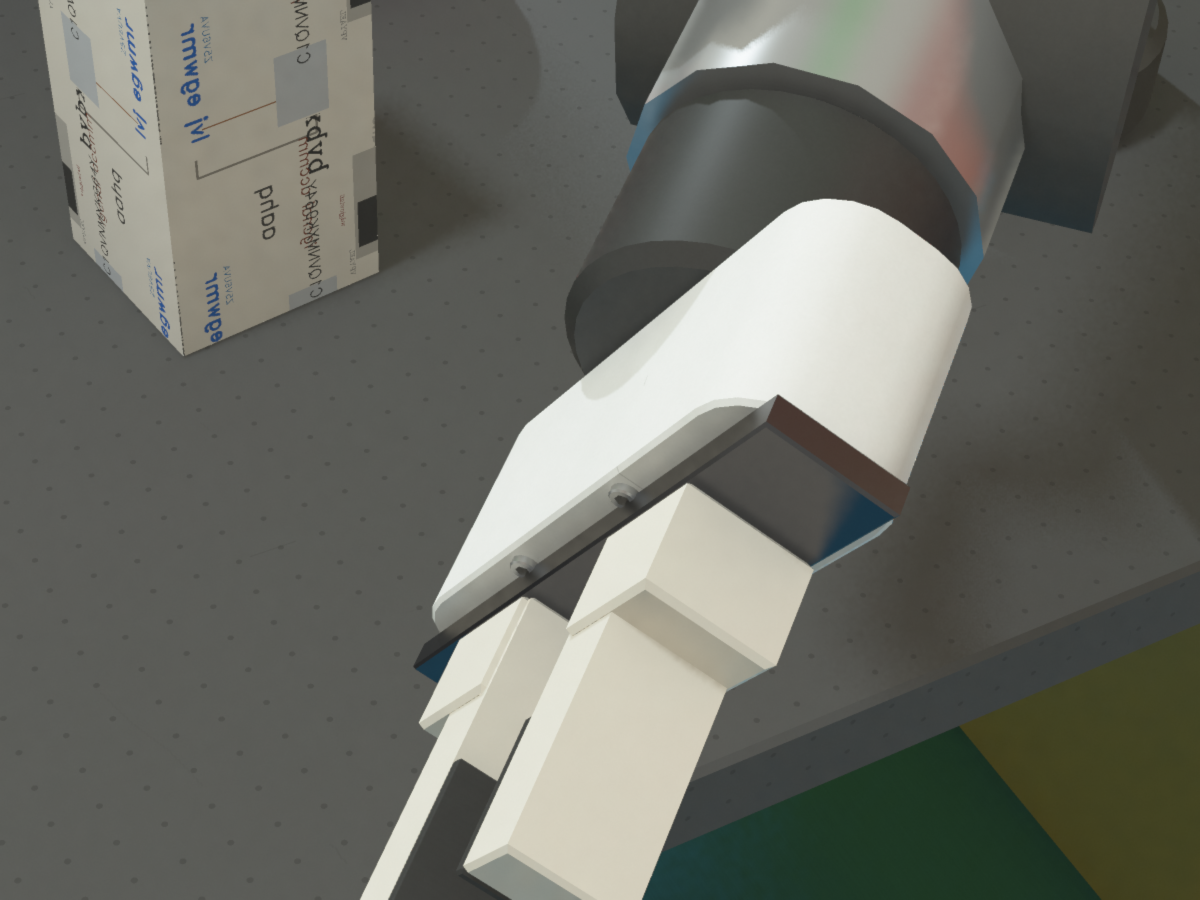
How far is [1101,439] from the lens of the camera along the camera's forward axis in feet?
2.198

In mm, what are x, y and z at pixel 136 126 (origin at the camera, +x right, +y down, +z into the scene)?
(-130, -91, 631)

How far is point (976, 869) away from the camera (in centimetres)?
152.9

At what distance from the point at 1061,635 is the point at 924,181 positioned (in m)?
0.267

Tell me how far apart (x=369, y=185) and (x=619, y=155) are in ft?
0.361

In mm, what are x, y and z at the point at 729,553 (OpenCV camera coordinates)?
(18, 15, 321)

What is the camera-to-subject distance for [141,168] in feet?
2.103

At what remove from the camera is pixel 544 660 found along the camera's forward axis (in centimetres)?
36.1

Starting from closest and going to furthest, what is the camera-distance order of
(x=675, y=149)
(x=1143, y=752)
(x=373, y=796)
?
(x=675, y=149) < (x=373, y=796) < (x=1143, y=752)

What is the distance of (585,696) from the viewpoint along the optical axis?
1.031 feet

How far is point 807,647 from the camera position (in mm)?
605

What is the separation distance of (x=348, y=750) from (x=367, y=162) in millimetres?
193

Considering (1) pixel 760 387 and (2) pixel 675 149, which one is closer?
(1) pixel 760 387

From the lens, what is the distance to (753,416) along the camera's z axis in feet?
1.026

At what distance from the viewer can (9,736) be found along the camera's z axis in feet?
1.874

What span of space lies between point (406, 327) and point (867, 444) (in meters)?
0.389

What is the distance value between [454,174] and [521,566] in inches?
15.63

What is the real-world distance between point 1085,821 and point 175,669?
103.0 cm

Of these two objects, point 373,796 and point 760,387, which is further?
point 373,796

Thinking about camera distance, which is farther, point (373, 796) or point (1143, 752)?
point (1143, 752)

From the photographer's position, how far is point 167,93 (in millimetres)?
613

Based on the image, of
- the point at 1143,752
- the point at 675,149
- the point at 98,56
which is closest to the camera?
the point at 675,149

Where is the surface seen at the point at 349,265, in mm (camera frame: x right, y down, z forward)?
(-78, -57, 699)
